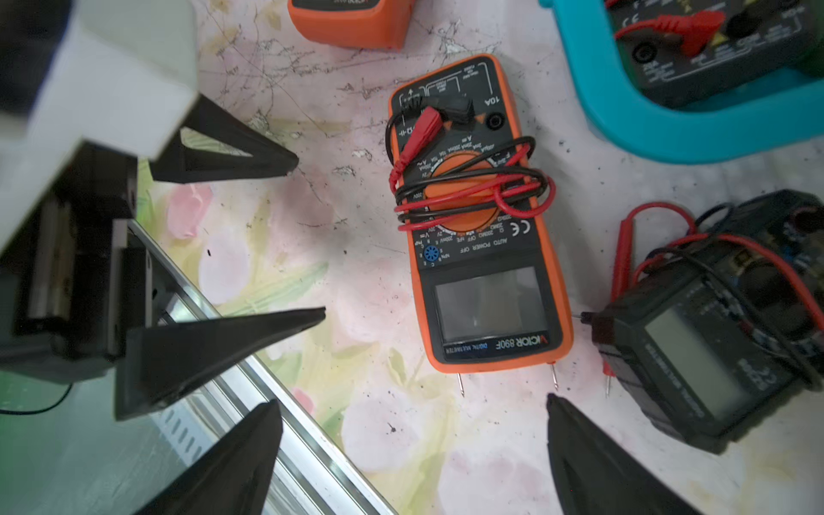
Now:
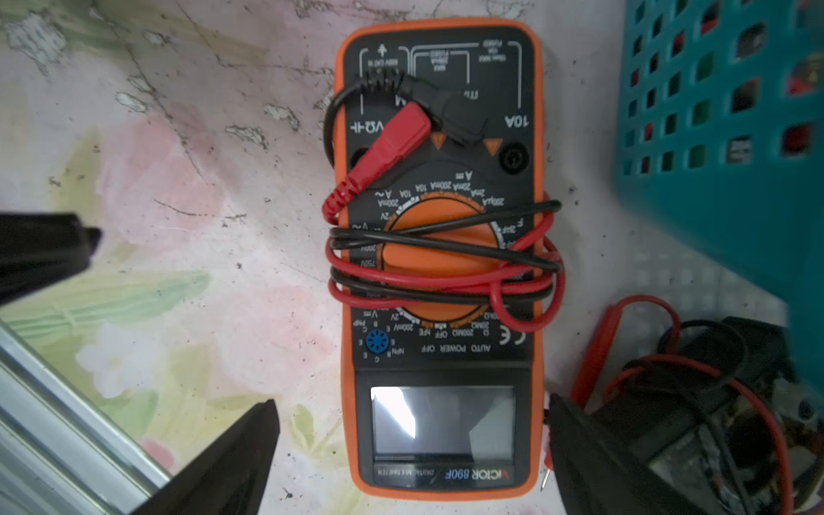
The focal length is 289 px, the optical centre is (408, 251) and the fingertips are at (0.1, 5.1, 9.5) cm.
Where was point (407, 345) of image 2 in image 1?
[450, 251]
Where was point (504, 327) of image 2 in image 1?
[513, 222]
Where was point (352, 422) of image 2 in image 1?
[424, 316]
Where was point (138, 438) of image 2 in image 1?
[291, 389]
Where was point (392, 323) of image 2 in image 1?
[438, 238]
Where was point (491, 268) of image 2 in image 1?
[493, 181]
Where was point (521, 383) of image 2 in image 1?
[537, 263]
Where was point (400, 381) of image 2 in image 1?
[451, 275]
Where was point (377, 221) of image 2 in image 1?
[420, 179]
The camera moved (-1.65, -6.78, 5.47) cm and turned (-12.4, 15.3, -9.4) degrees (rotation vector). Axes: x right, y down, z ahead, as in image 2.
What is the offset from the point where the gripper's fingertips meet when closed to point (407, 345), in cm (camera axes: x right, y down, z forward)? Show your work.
In image 1: (450, 251)
Lens distortion: small
Corrected for the turn = (450, 251) rotated by (12.4, -15.3, 9.4) degrees = (377, 188)
Parallax in y = 188 − 345 = -157 px
Pixels from centre = 188 − 251 = -63 px
Depth = (focal length × move down − pixels from centre × move ahead) ÷ parallax = (289 × (-6.78) − (-63) × 5.47) ÷ (-157) = (-1959.42 − (-344.61)) ÷ (-157) = -1614.81 ÷ (-157) = 10.3 cm
Right of the camera ≈ 0.0 cm
Down from the camera ≈ 3.1 cm
Offset = (right, down, depth) − fingertips = (0.0, 3.1, 10.3) − (0.1, 5.1, 9.5) = (-0.1, -2.0, 0.8) cm
Between the fingers? no
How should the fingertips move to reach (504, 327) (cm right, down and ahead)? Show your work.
In image 1: (513, 222)
Lens distortion: small
Corrected for the turn = (513, 222) rotated by (12.4, -15.3, 9.4) degrees = (442, 171)
Parallax in y = 171 − 327 = -156 px
Pixels from centre = 171 − 251 = -80 px
Depth = (focal length × move down − pixels from centre × move ahead) ÷ parallax = (289 × (-6.78) − (-80) × 5.47) ÷ (-156) = (-1959.42 − (-437.6)) ÷ (-156) = -1521.82 ÷ (-156) = 9.8 cm
Right of the camera ≈ 3.3 cm
Down from the camera ≈ 2.4 cm
Offset = (right, down, depth) − fingertips = (3.3, 2.4, 9.8) − (0.1, 5.1, 9.5) = (3.2, -2.7, 0.3) cm
Between the fingers? no
